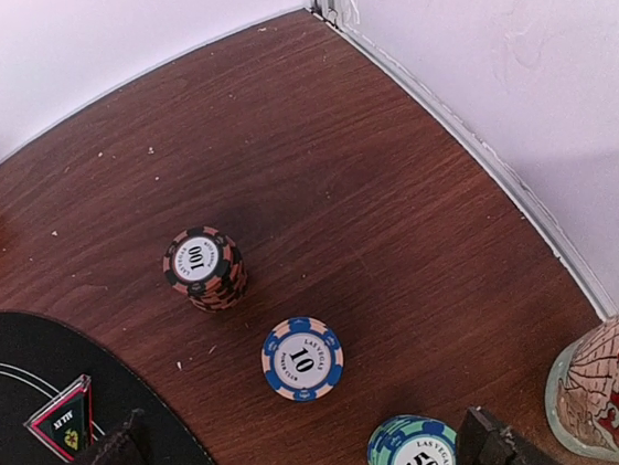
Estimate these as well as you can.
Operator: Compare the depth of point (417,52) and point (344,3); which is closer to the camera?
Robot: point (417,52)
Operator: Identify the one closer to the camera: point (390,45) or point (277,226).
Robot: point (277,226)
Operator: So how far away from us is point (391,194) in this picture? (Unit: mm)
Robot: 251 millimetres
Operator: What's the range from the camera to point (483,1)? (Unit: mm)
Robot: 232 millimetres
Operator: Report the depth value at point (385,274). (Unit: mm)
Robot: 224 millimetres
